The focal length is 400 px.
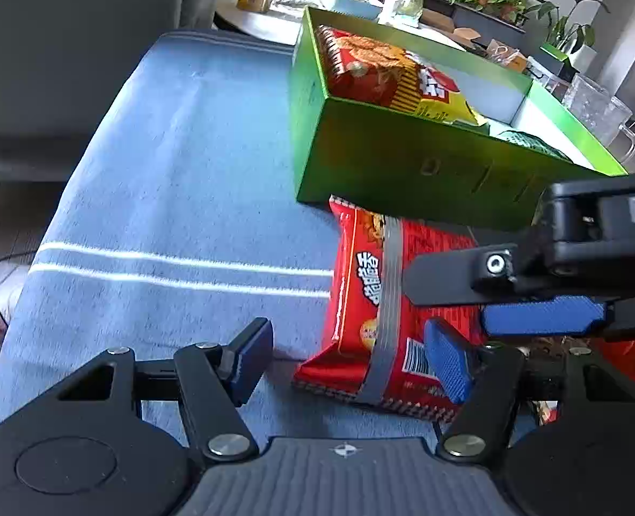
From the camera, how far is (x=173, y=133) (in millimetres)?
238

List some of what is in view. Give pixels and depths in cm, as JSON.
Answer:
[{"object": "bench", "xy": [174, 196], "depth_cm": 20.1}, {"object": "green cardboard box", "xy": [400, 164], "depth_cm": 21.5}]

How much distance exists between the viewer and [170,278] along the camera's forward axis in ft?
0.554

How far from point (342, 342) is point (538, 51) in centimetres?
288.1

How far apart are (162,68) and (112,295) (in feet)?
0.750

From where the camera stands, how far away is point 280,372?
0.155 metres

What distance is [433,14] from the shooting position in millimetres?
2019

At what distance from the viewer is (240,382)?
10.6 cm

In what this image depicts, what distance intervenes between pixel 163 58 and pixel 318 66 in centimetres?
18.8

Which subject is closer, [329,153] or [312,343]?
[312,343]

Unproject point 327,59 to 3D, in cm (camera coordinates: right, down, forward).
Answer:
(0.5, -14.1, 26.3)

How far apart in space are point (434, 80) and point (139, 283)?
0.798ft

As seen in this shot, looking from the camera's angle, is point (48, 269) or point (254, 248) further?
point (254, 248)

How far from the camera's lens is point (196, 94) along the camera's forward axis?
0.277 meters

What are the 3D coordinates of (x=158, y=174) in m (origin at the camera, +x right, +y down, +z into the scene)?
(-0.089, -0.045, 0.209)

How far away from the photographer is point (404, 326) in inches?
5.98

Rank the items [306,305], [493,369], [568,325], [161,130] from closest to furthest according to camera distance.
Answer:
[493,369], [568,325], [306,305], [161,130]

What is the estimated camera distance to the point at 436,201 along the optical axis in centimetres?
23.7
